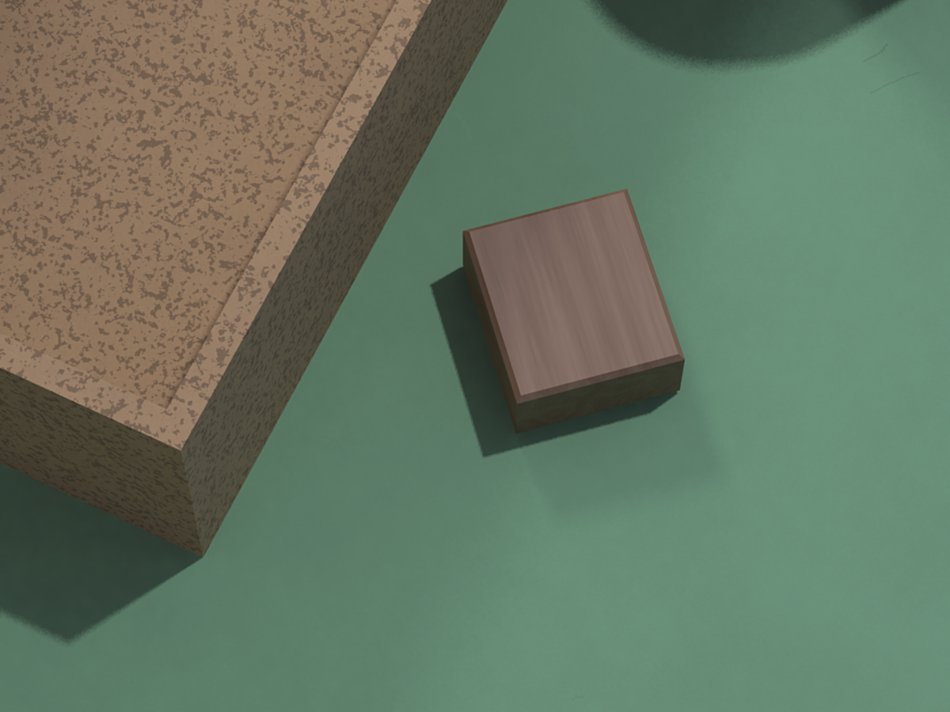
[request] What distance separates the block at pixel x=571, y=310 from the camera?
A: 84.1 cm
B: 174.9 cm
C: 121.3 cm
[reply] A
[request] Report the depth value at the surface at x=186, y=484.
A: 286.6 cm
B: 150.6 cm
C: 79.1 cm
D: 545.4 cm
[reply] C
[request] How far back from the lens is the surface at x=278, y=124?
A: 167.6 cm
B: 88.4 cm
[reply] B
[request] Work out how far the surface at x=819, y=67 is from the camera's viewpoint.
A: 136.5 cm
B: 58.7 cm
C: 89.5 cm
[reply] C
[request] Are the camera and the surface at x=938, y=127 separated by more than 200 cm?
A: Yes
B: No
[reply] B
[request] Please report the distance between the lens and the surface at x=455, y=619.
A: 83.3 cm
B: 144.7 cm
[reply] A
